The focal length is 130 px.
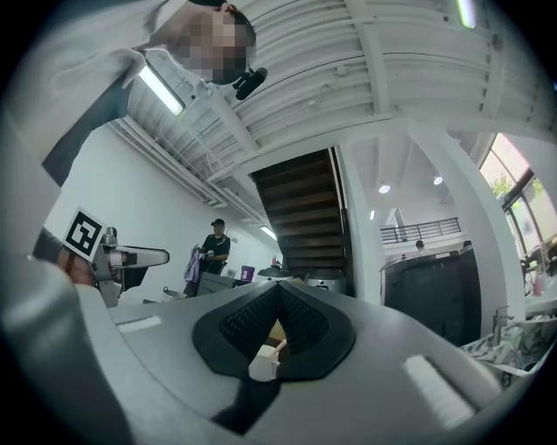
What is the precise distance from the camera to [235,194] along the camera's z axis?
236.7 centimetres

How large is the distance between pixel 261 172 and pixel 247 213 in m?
1.121

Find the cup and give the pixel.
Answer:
(263,365)

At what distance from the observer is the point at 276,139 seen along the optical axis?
1614mm

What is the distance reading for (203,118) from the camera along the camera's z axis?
1.350 metres

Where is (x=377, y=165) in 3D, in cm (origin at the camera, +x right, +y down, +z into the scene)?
(371.5, -214.1, 405.4)

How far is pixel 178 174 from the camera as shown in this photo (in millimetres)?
1884

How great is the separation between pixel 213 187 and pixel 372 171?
547.1cm

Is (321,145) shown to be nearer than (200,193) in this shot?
Yes

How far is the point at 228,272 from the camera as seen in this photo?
1.354m

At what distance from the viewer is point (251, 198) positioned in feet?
9.124

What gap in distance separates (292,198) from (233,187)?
1236 millimetres

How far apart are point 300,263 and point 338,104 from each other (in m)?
2.679

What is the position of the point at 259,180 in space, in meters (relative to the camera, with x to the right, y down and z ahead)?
(-0.307, -0.683, 2.076)

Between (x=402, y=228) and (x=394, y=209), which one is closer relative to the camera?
(x=402, y=228)

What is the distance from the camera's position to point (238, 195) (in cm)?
260.3

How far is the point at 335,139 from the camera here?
1.268 meters

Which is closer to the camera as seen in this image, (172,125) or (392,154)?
(172,125)
